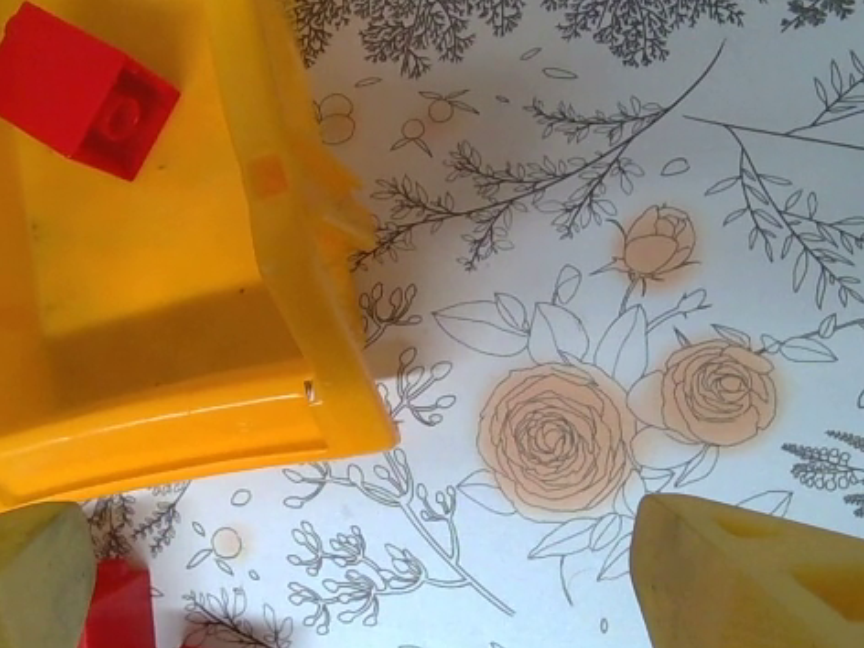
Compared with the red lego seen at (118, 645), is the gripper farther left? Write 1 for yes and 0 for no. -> 0
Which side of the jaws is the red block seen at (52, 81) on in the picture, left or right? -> left
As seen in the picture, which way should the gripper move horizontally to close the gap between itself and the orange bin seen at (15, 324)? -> left
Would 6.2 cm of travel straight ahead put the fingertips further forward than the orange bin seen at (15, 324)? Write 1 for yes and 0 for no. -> 0
